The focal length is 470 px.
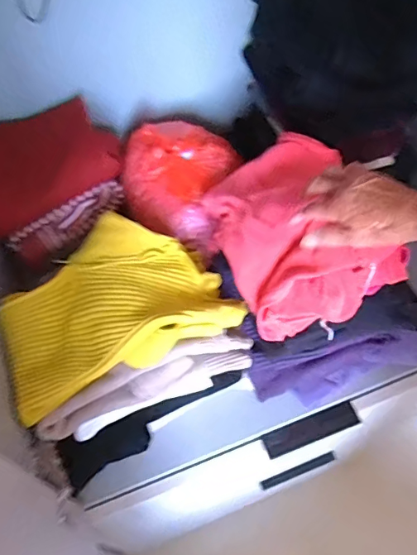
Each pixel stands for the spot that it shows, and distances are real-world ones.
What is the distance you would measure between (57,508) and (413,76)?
0.753 metres

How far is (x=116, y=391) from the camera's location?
1.954ft

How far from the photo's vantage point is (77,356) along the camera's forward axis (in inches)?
22.59

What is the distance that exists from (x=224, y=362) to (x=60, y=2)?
67.4cm

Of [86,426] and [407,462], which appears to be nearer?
[86,426]

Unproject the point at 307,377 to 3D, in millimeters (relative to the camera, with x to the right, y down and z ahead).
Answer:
(144, 145, 699)

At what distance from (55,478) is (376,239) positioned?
464mm

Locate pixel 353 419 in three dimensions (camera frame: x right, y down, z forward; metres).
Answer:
(0.219, 0.214, 0.728)

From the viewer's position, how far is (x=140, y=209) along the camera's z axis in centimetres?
76.1

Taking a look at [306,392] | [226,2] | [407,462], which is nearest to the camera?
[306,392]

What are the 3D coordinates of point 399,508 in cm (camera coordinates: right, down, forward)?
(49.7, 60.0, 127.6)

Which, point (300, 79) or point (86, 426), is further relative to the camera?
point (300, 79)

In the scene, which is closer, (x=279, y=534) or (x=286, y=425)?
(x=286, y=425)

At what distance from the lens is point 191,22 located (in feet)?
2.733

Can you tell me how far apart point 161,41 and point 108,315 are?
56.5 centimetres

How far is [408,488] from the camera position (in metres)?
1.277

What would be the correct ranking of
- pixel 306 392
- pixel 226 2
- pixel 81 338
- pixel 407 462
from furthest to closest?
pixel 407 462 → pixel 226 2 → pixel 306 392 → pixel 81 338

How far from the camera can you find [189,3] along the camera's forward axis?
804 millimetres

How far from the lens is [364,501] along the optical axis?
130.6 centimetres

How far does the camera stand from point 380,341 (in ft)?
2.275

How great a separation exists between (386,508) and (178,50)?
1.238m

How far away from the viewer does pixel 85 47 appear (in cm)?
85.7

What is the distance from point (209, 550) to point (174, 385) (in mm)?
823
